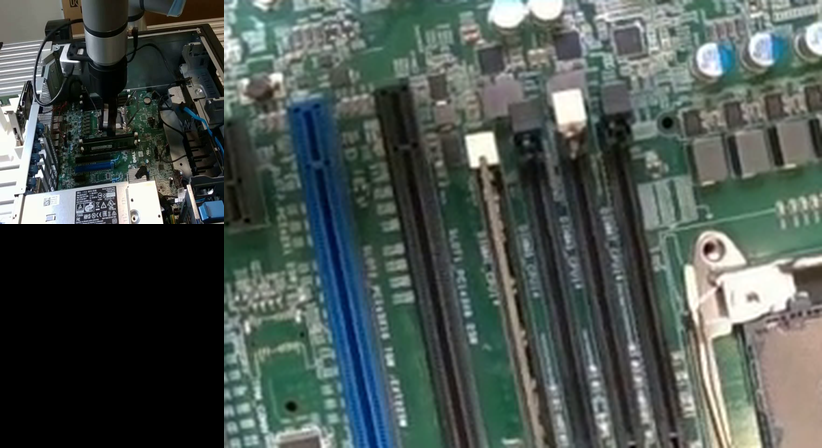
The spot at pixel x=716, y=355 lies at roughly 209 mm from the camera.
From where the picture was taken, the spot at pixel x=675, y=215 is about 209 mm away.
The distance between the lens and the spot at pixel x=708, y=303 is 208 mm.
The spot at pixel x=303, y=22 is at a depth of 205 mm.
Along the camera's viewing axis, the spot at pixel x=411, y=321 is 207 mm out.
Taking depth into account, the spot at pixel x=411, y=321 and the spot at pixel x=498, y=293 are 22 mm apart.
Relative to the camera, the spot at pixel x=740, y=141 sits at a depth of 203 mm.
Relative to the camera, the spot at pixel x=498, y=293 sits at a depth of 207 mm.
